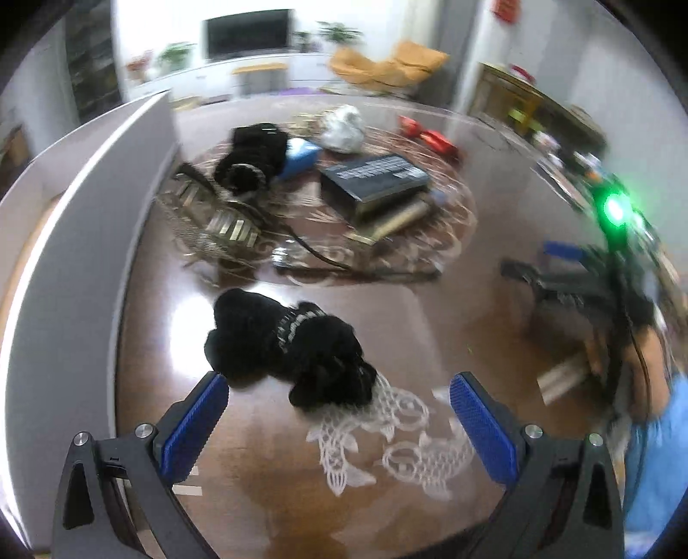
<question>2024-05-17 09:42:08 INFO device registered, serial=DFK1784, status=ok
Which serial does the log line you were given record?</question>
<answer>The log line records the serial DFK1784.</answer>
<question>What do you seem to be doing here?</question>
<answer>I seem to be reaching to pick up a soft black item with my open gripper.</answer>
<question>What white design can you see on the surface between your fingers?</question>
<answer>Fish shapes</answer>
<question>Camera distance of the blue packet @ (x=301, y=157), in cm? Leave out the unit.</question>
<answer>23.6</answer>
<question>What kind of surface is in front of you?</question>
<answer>A glossy brown tabletop</answer>
